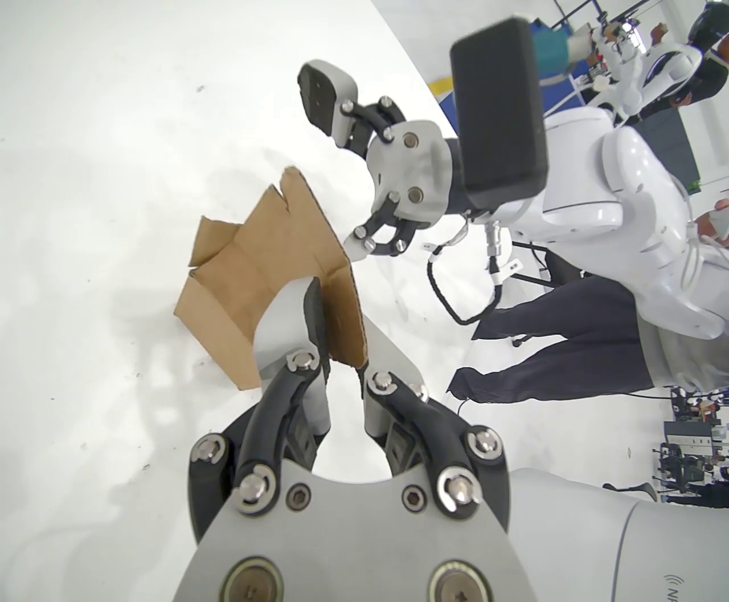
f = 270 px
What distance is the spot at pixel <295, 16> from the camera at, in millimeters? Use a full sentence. From the viewpoint of this photo, the spot at pixel <295, 16> is 346 mm away.
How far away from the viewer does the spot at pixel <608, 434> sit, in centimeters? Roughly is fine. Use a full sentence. In this image, the depth of the spot at pixel <608, 434> is roughly 291 cm.
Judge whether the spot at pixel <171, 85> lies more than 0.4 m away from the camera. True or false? false
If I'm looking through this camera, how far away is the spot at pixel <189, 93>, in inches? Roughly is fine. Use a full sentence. From the viewpoint of this photo, the spot at pixel <189, 93> is 10 in away.
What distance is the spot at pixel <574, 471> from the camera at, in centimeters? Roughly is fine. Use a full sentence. Measured from the camera, the spot at pixel <574, 471> is 216 cm away.
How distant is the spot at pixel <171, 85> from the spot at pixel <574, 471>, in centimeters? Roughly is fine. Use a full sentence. The spot at pixel <171, 85> lies at a distance from the spot at pixel <574, 471> of about 322 cm.
